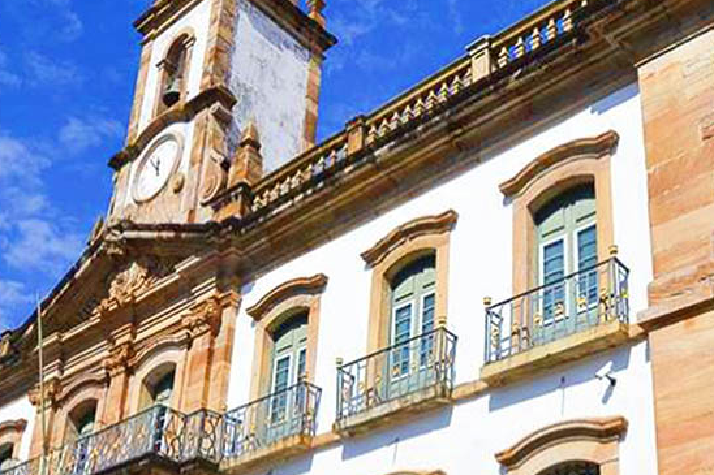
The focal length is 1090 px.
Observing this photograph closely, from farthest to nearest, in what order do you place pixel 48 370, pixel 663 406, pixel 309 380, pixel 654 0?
pixel 48 370 > pixel 309 380 > pixel 654 0 > pixel 663 406

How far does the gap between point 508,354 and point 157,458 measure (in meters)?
5.77

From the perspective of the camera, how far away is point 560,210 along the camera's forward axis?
13.0 meters

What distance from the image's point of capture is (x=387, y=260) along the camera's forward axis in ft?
48.8

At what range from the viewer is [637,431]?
10.6 meters

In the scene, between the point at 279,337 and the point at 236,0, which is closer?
the point at 279,337

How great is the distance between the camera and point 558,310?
12.2 meters

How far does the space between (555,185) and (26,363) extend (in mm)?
13031

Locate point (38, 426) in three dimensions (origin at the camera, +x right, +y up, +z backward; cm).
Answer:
(-587, -353, -2082)

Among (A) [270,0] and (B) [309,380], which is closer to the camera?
(B) [309,380]

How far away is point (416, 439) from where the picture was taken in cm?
1295

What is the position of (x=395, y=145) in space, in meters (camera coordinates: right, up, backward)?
(0.54, 1.27, -15.19)

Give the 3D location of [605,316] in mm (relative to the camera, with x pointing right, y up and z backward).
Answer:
(2635, -839, -11369)

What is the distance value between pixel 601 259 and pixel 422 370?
105 inches

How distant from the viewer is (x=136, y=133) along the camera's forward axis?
23.1 meters

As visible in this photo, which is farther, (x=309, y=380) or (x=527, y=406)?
(x=309, y=380)

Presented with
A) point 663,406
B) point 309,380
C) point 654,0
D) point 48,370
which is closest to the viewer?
point 663,406

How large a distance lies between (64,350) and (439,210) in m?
9.42

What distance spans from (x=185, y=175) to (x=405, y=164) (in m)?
6.58

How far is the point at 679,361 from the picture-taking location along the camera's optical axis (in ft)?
34.2

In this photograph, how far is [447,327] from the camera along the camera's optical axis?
1337 centimetres

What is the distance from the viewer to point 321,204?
53.3ft

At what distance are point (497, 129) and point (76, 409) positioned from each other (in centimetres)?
1014
